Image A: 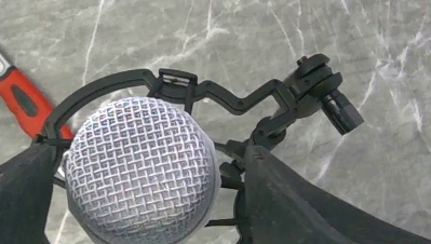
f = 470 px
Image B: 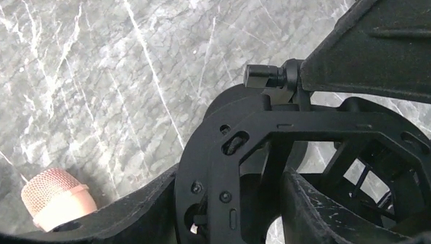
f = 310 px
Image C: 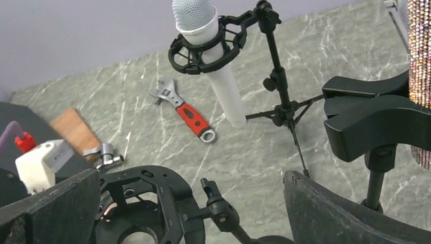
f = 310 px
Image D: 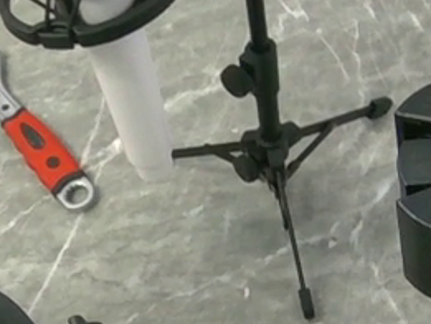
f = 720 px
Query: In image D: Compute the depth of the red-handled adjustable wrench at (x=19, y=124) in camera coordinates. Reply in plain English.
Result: The camera is 65.4 cm from the red-handled adjustable wrench at (x=19, y=124).
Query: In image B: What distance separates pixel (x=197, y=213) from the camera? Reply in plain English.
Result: About 10.2 cm.
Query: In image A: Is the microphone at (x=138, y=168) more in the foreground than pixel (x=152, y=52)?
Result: Yes.
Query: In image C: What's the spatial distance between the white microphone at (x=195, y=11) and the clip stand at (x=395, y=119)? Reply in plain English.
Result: It's about 22.7 cm.
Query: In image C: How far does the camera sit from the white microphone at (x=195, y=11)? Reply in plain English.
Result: Somewhere near 34.0 cm.
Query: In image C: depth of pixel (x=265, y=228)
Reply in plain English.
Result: It's about 50.0 cm away.
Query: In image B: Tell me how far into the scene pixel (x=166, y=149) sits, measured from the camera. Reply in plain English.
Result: 32.4 cm from the camera.
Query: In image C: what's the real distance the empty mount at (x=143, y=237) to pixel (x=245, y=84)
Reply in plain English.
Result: Somewhere around 49.0 cm.
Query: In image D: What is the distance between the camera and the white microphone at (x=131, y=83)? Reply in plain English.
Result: I'd say 41.0 cm.
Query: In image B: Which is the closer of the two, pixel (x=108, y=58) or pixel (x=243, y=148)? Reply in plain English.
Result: Going with pixel (x=243, y=148).
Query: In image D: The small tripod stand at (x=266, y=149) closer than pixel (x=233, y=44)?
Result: Yes.
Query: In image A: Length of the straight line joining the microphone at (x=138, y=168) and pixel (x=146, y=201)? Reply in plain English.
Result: About 0.9 cm, straight-line.
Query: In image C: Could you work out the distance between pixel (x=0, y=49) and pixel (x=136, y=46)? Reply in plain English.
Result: 41.5 cm
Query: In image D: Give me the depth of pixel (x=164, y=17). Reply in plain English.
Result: I'd estimate 73.1 cm.
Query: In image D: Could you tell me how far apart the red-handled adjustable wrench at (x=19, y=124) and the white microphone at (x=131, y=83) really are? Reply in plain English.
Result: Roughly 27.9 cm in a straight line.
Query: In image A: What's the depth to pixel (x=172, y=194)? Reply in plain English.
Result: Its depth is about 12.6 cm.
